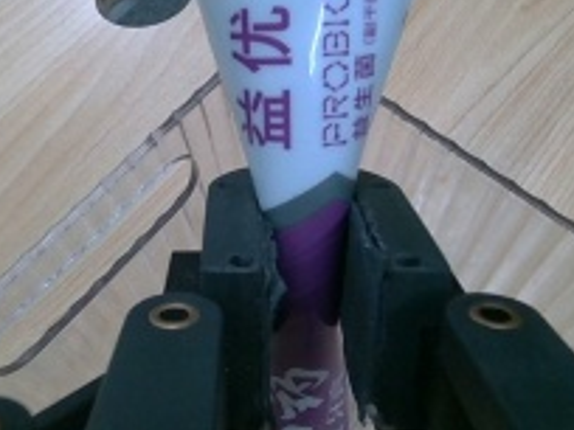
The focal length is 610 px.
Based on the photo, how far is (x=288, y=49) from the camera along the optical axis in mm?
77

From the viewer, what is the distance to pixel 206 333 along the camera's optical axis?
2.71 inches

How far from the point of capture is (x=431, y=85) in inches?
10.12

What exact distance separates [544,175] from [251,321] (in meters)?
0.188

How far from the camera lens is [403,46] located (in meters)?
0.268

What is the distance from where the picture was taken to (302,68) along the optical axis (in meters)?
0.078

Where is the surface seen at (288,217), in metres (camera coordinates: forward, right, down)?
(0.090, 0.000, 0.000)

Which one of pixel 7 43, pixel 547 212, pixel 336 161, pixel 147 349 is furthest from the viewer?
pixel 7 43

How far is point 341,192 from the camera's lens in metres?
0.090

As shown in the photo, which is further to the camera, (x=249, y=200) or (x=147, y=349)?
(x=249, y=200)

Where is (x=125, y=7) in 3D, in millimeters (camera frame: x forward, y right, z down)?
(299, -82, -105)

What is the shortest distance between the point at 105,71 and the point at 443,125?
14.7 cm

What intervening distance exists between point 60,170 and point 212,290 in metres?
0.187

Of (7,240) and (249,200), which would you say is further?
(7,240)

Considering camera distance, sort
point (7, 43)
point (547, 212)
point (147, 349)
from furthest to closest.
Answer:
point (7, 43) → point (547, 212) → point (147, 349)

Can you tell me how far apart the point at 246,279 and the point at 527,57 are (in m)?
0.227

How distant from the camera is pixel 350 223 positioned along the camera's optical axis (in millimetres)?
94

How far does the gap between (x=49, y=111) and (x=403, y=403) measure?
22.1cm

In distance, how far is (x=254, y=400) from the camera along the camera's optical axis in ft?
0.271

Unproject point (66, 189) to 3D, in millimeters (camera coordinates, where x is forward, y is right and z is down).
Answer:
(237, -88, -10)

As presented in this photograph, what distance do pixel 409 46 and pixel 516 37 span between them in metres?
0.046

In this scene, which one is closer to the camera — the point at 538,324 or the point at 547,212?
the point at 538,324

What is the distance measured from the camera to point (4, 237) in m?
0.228
